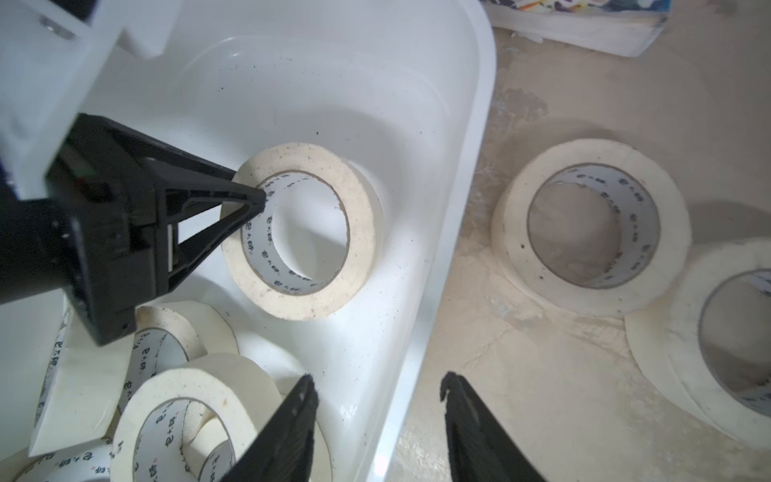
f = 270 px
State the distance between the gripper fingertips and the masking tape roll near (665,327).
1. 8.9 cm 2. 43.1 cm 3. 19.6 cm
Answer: 3. 19.6 cm
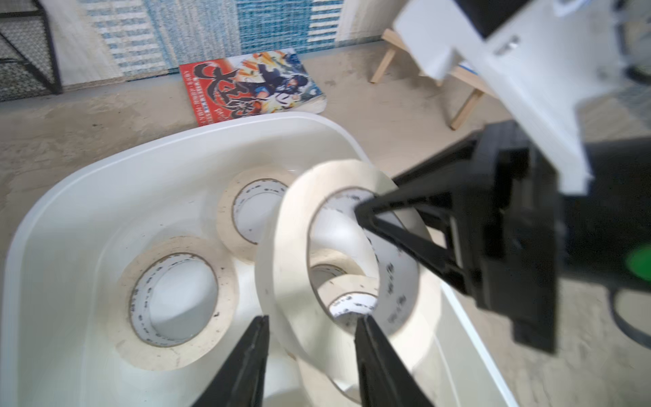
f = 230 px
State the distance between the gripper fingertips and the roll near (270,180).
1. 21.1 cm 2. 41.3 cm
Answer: 1. 21.1 cm
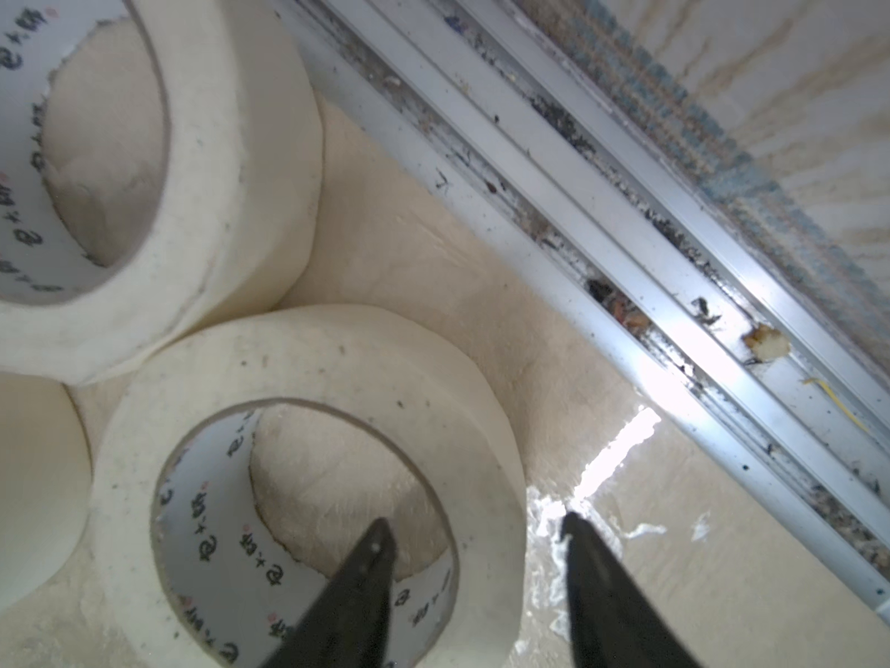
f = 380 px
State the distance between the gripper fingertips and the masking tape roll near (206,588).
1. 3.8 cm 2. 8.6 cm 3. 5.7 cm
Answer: 2. 8.6 cm
